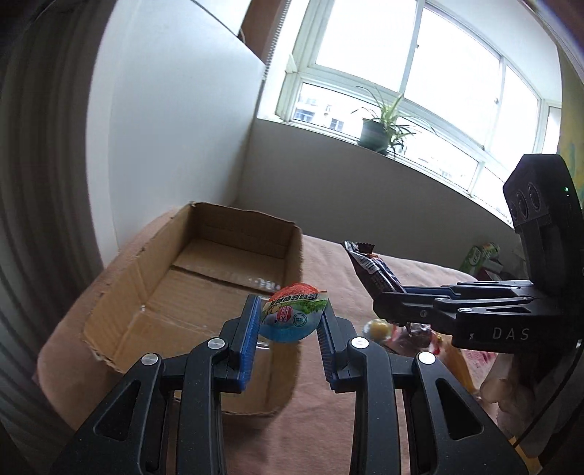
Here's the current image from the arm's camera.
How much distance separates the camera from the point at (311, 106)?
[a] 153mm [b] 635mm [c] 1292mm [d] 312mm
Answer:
[c]
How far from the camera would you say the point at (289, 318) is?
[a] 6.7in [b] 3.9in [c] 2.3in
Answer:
[b]
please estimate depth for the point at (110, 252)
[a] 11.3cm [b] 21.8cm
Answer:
[b]
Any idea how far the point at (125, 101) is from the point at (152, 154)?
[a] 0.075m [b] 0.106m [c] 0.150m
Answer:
[b]
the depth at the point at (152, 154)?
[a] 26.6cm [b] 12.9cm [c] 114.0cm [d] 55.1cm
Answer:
[a]
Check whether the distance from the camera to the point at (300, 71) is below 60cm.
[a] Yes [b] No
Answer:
[b]
